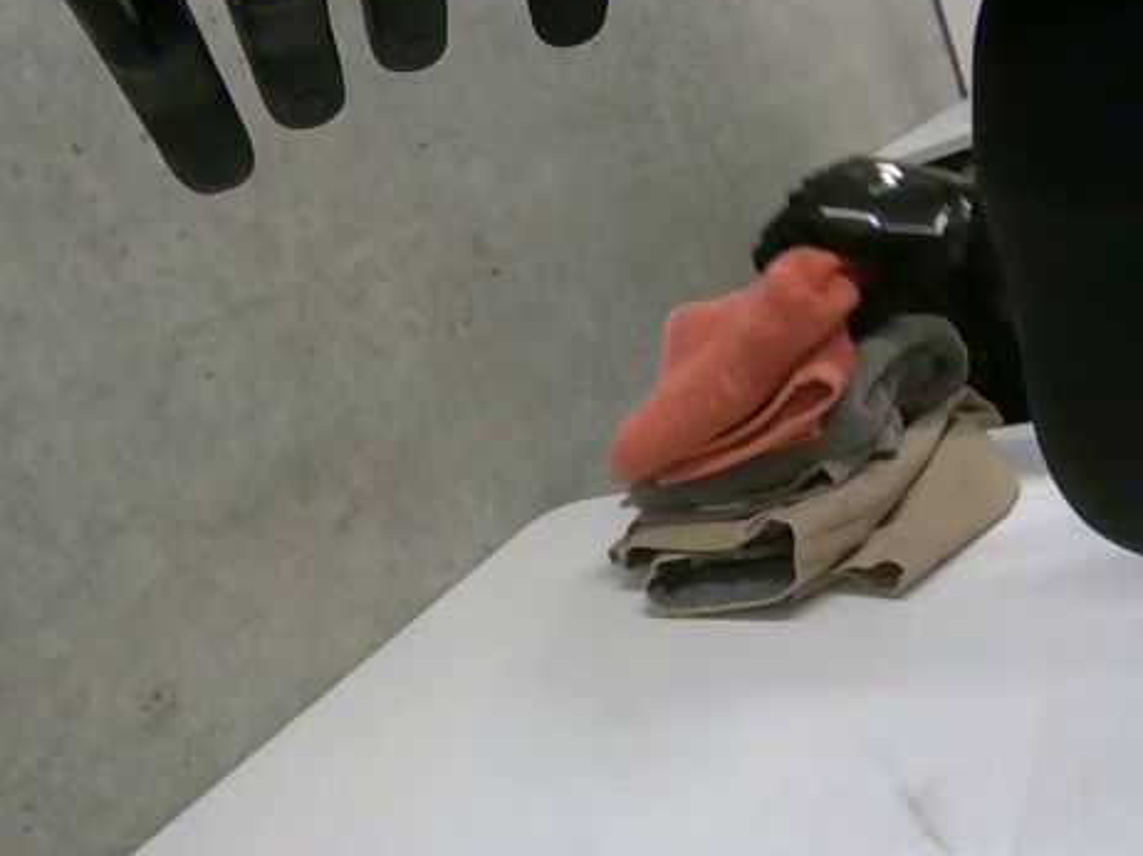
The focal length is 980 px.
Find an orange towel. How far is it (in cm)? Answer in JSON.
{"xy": [758, 357], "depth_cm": 59.6}
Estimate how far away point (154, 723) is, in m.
0.661
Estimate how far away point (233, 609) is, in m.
0.720
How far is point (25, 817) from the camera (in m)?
0.590
